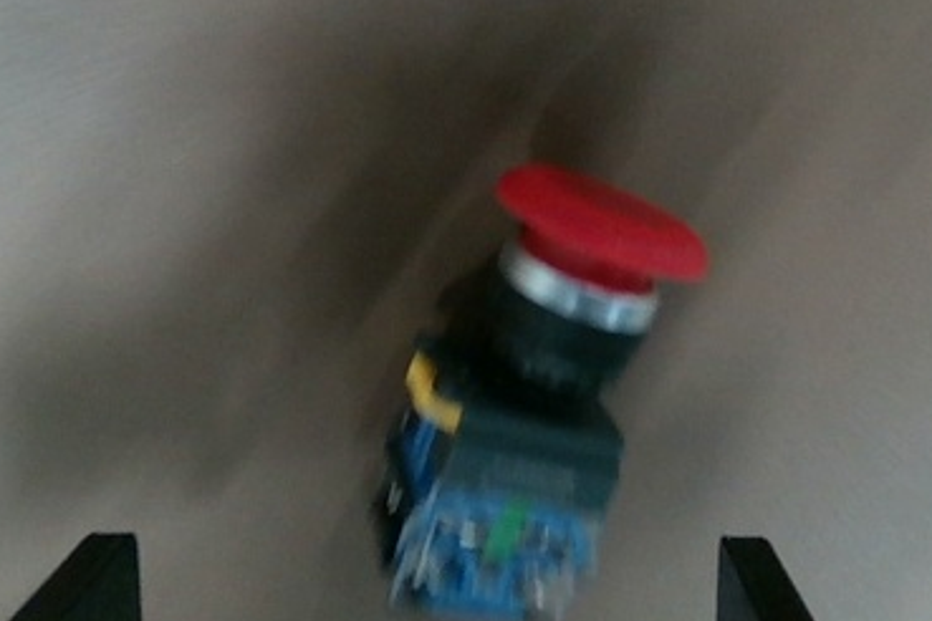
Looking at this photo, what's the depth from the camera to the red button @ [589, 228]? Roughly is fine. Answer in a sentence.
The red button @ [589, 228] appears at a camera distance of 16 centimeters.
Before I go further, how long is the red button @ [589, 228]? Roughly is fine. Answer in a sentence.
Based on the photo, the length of the red button @ [589, 228] is estimated at 4 centimeters.
